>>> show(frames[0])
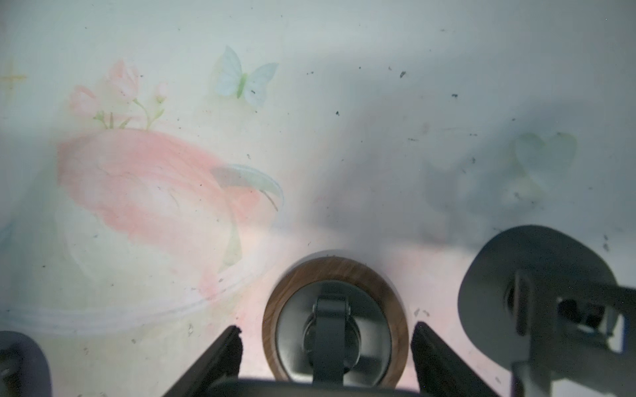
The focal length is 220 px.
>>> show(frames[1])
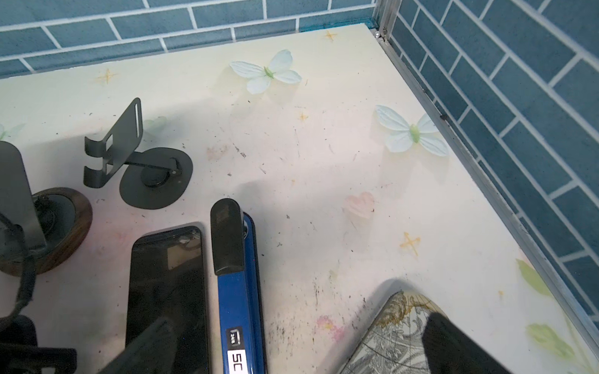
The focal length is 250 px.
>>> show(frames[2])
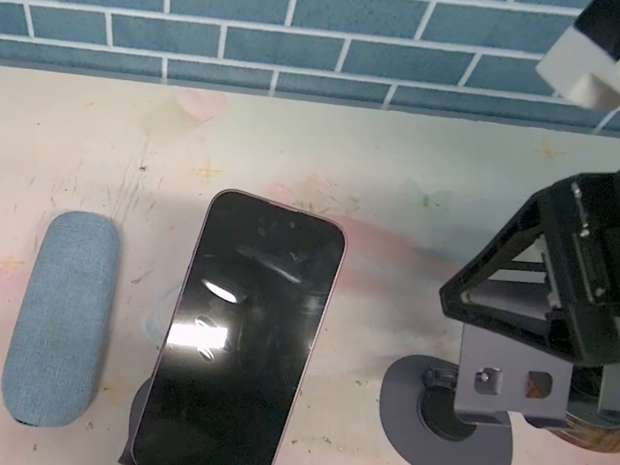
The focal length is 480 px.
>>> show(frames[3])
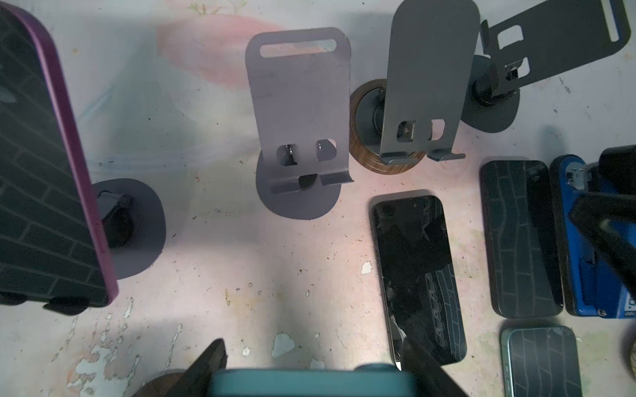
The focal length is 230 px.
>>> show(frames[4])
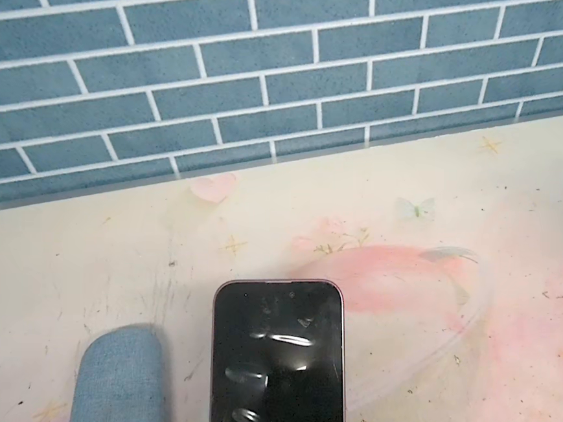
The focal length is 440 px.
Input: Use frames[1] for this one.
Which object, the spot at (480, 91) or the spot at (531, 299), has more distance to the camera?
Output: The spot at (480, 91).
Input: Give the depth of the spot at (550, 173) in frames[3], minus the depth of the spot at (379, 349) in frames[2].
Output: -5.1 inches.
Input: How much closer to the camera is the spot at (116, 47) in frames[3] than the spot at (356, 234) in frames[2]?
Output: 8.7 inches.
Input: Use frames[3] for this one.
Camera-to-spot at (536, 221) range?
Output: 9.4 inches.
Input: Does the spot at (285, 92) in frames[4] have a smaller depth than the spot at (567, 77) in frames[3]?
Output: No.
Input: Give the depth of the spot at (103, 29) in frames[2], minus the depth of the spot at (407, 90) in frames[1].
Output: 3.7 inches.
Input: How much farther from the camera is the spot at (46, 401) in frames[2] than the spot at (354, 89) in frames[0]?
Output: 4.2 inches.
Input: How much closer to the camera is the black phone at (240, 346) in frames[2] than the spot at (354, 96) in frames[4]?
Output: 11.4 inches.
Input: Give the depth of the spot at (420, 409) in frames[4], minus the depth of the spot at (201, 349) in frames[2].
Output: 2.6 inches.
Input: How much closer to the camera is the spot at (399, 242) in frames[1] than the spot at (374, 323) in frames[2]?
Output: 3.9 inches.
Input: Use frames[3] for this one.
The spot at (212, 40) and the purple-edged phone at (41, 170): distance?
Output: 7.6 inches.
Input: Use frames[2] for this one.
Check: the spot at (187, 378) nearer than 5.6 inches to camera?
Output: No.
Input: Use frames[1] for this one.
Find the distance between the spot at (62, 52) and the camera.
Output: 16.3 inches.
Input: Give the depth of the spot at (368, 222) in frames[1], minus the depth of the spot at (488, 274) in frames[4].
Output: -3.2 inches.
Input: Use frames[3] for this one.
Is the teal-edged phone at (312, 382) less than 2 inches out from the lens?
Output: No.
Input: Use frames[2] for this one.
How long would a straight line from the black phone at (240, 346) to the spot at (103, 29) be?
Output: 16.4 inches.
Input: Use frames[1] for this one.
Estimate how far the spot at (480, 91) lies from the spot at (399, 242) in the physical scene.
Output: 9.9 inches.
